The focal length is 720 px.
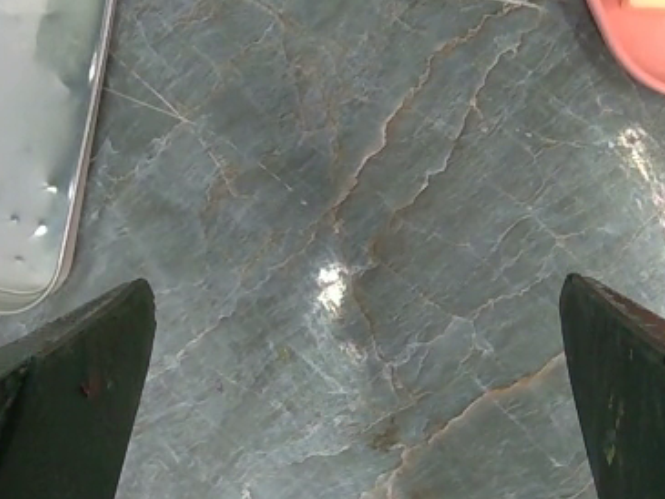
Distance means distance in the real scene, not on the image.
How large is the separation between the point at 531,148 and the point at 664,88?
1.80 inches

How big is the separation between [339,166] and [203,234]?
0.054 meters

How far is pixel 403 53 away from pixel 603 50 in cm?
6.7

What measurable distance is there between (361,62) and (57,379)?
166 millimetres

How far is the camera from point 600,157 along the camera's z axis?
23.6 centimetres

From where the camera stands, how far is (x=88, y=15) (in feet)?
0.812

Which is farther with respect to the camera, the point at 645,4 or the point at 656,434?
the point at 645,4

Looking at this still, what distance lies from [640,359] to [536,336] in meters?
0.141

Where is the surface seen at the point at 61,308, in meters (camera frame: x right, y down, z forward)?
(-0.097, 0.021, 0.262)

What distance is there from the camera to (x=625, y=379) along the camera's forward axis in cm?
11.3

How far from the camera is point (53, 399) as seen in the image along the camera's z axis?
105 millimetres

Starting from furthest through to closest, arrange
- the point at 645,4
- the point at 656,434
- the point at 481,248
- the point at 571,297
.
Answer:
the point at 481,248
the point at 645,4
the point at 571,297
the point at 656,434

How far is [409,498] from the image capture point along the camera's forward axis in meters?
0.255

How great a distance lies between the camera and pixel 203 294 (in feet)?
0.838

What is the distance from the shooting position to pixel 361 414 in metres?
0.254

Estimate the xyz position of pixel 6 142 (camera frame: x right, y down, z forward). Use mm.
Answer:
(-116, -38, 255)

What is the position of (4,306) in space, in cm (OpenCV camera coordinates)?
(-11.6, 2.0, 26.0)

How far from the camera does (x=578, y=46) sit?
23.3 cm

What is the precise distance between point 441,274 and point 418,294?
0.011 meters

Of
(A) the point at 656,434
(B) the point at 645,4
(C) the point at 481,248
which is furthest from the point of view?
(C) the point at 481,248

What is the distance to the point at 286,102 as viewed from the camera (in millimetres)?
245

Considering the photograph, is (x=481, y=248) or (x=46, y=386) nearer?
(x=46, y=386)
